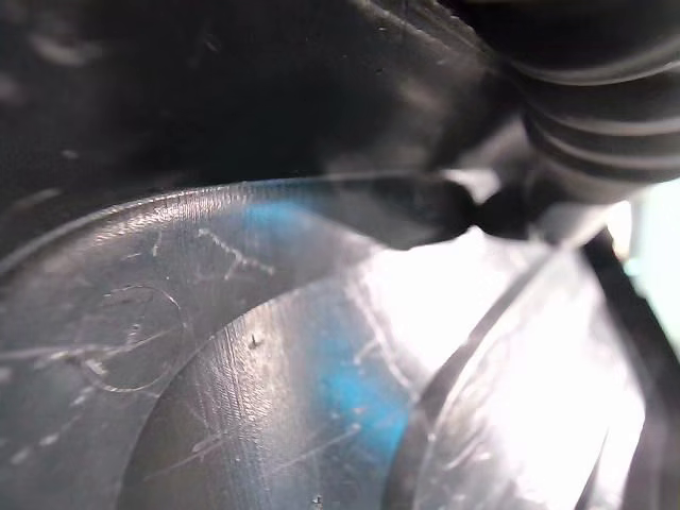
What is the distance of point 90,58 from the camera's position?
0.064 metres

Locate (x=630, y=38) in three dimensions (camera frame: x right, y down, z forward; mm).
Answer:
(54, -44, 61)

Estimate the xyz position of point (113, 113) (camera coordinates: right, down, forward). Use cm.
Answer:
(-5.3, -3.4, 7.2)

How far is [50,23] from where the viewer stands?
0.188 feet

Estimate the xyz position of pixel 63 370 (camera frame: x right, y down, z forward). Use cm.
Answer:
(-6.6, 2.4, 7.4)

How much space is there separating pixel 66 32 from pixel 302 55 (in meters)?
0.045

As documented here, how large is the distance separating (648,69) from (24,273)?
0.146m

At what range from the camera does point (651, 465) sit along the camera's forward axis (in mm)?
136

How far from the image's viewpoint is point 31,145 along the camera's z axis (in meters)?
0.067

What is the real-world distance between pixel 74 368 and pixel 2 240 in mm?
34

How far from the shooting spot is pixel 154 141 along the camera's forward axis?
0.078 metres

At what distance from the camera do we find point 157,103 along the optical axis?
73 mm

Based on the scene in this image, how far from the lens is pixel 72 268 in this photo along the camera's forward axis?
80 millimetres

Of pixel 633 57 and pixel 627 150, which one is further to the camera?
pixel 627 150

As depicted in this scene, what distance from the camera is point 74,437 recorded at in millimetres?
71

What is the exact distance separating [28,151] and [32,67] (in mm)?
17

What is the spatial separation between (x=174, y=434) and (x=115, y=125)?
0.240 feet

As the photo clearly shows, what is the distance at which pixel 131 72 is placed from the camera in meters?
0.068

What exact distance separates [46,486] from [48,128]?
0.075 metres
